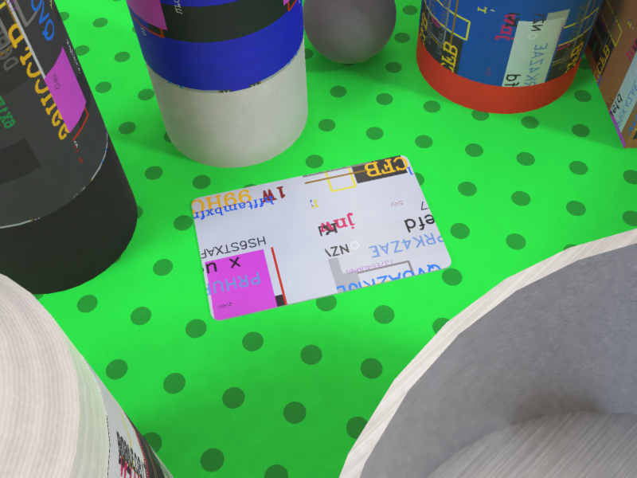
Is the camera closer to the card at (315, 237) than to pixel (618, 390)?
No
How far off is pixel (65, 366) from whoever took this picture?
10.3 cm
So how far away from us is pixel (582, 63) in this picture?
29.6 cm
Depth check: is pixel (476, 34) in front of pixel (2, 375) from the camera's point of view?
No
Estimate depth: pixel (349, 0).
26.8 cm
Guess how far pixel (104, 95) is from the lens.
29.4 cm
